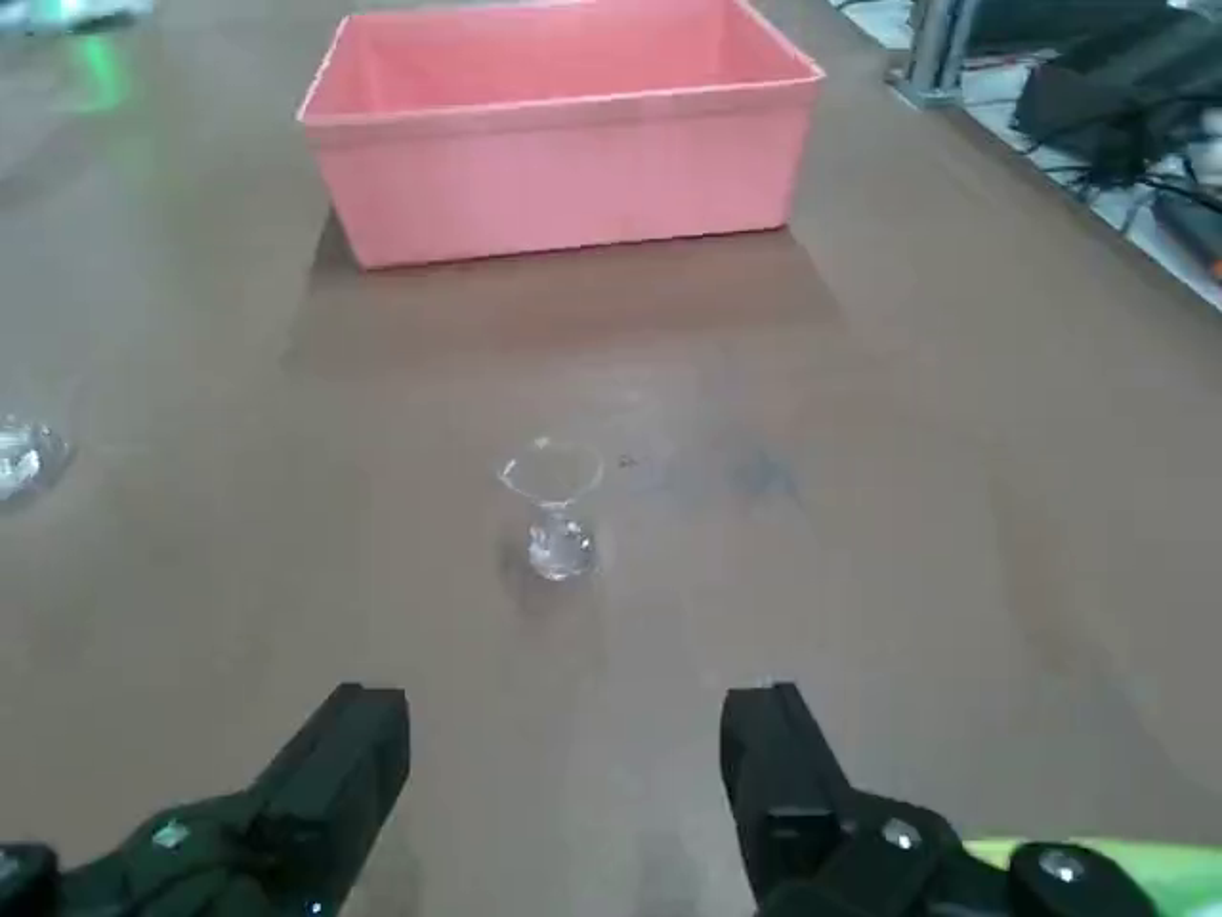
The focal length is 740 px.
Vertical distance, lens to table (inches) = 9.9
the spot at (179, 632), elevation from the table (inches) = 0.0
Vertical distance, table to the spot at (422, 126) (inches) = 3.7
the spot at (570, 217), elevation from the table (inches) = 1.0
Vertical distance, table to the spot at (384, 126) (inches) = 3.8
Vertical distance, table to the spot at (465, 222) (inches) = 1.2
